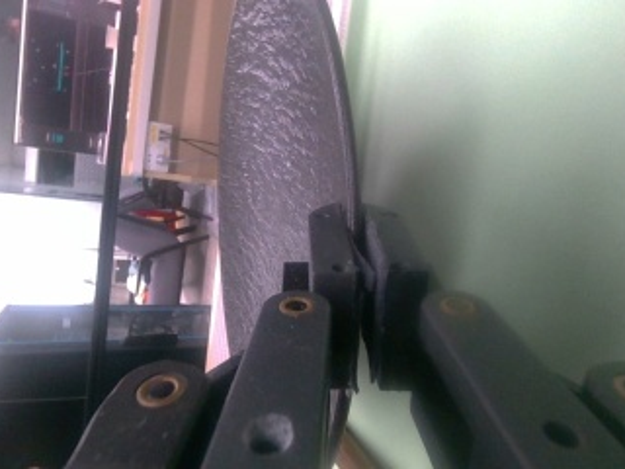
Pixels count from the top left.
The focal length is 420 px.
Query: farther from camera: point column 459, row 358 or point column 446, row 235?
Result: point column 446, row 235
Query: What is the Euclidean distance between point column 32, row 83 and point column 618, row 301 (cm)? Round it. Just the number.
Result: 196
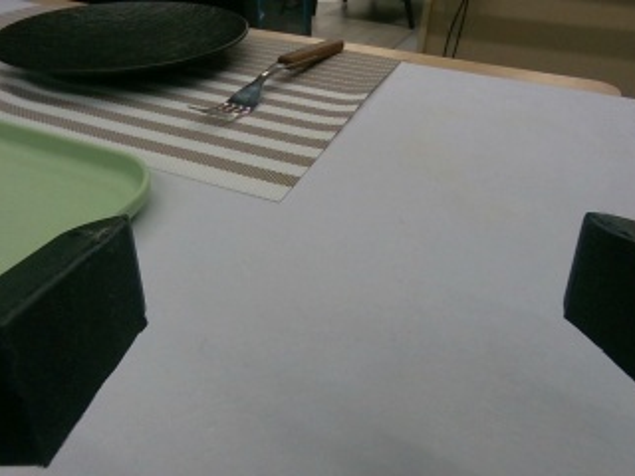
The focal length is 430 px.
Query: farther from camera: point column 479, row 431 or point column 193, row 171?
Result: point column 193, row 171
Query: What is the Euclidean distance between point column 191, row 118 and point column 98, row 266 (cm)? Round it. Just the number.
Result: 24
